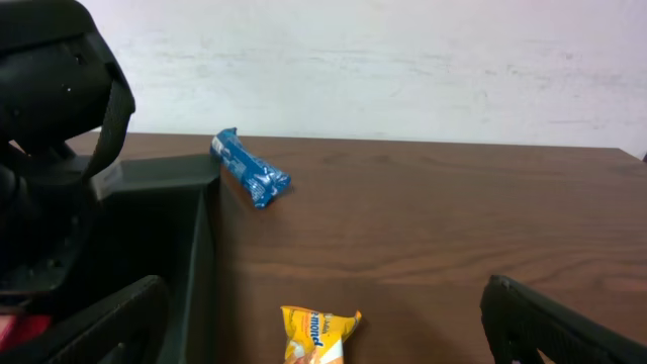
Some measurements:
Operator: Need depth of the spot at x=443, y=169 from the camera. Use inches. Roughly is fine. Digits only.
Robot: 20
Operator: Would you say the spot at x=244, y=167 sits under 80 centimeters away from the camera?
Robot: Yes
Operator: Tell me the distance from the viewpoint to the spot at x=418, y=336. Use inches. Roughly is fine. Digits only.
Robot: 11
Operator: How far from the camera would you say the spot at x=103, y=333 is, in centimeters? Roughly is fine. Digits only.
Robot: 7
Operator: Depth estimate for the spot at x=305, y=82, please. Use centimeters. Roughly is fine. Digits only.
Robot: 57
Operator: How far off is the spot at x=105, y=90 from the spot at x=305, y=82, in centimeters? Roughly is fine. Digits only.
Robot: 42
